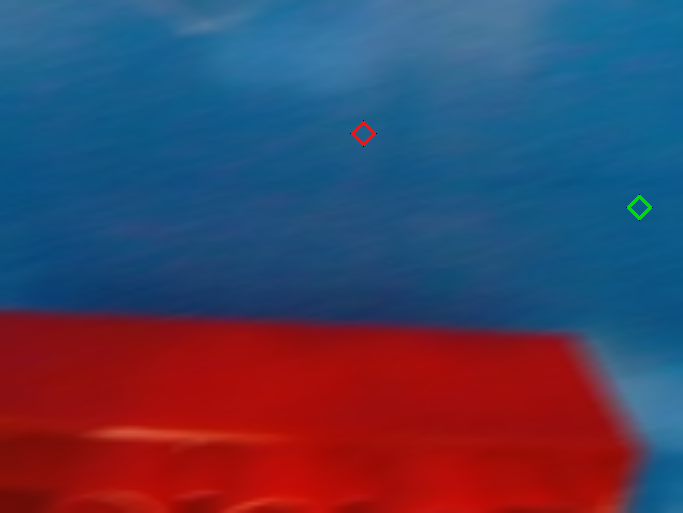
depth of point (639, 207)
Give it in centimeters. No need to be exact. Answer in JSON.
{"value_cm": 10}
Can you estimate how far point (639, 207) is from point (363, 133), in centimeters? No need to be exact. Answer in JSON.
{"value_cm": 3}
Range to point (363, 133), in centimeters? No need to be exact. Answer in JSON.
{"value_cm": 10}
